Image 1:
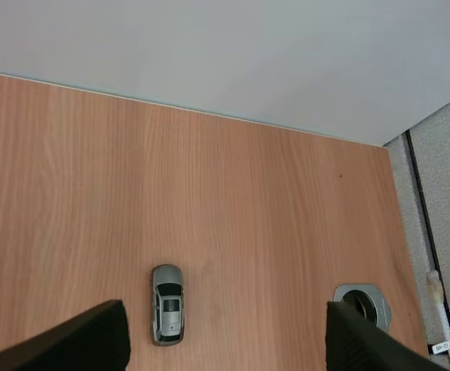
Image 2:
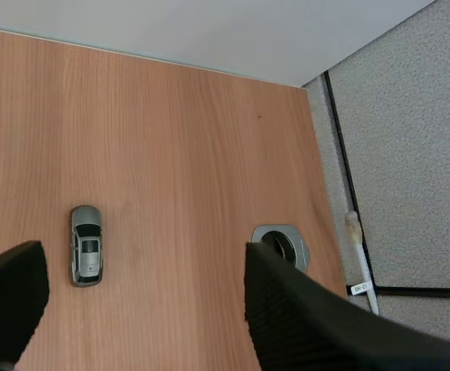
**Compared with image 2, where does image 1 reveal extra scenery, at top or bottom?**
top

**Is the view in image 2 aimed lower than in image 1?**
yes

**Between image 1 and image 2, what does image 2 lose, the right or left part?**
left

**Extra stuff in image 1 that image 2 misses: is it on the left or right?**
left

